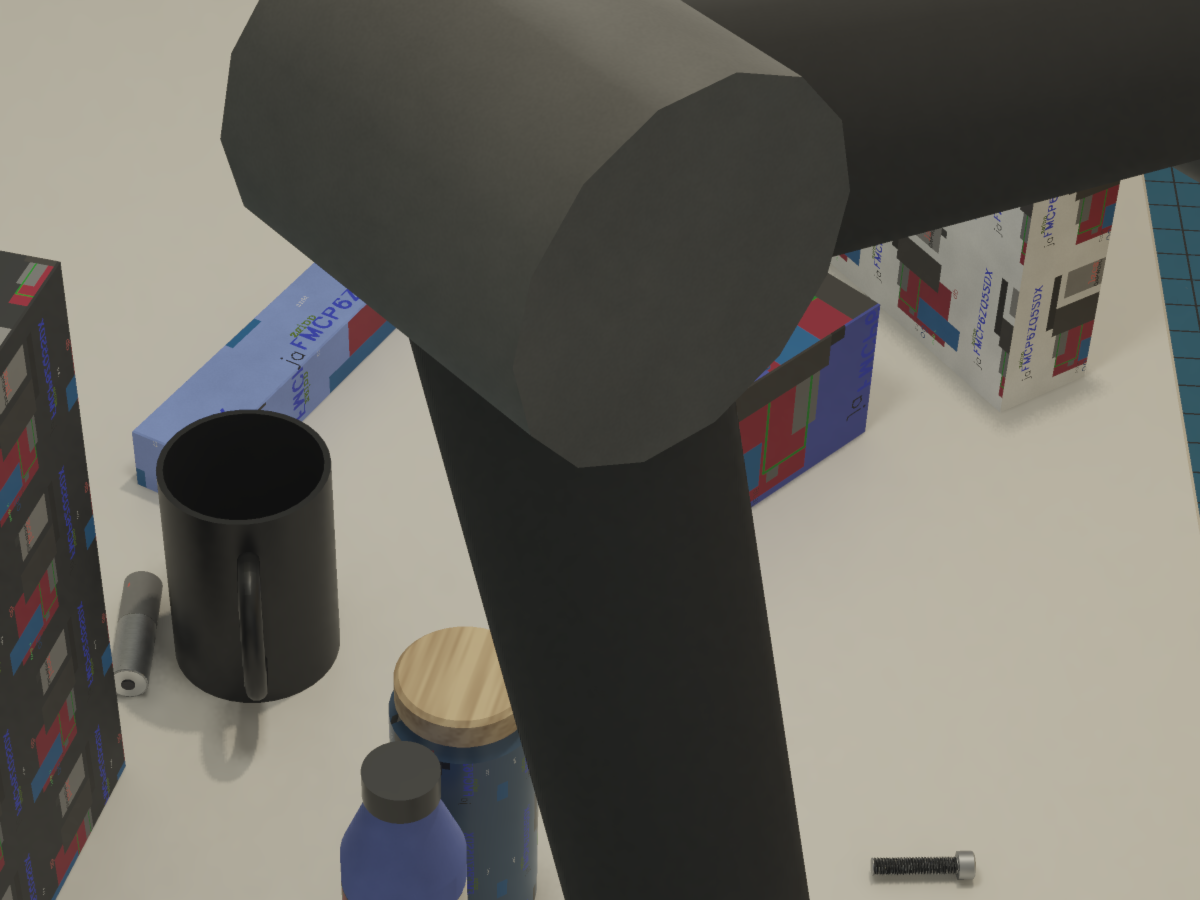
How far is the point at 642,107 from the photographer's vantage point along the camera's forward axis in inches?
19.49

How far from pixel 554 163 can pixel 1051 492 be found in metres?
0.913

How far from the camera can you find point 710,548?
612 millimetres

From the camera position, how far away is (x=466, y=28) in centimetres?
51.9

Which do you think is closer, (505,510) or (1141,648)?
(505,510)

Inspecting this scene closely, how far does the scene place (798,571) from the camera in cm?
132.6

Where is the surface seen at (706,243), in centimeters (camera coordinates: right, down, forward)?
(2.0, -4.0, 52.5)

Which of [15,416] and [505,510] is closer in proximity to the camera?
[505,510]

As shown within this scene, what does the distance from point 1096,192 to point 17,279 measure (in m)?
0.573

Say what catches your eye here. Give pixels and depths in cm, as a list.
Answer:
- battery [136, 633]: 125.7 cm
- bolt [927, 865]: 117.7 cm

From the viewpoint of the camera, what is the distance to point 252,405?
135.3cm

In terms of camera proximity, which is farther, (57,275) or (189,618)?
(189,618)

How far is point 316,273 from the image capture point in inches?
56.46

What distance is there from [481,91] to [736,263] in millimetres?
63

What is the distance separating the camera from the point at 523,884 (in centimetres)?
113.9

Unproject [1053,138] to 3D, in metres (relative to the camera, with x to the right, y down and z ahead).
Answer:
(0.109, -0.075, 0.659)

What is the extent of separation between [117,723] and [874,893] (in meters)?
0.337

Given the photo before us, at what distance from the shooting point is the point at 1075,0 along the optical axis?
672 millimetres
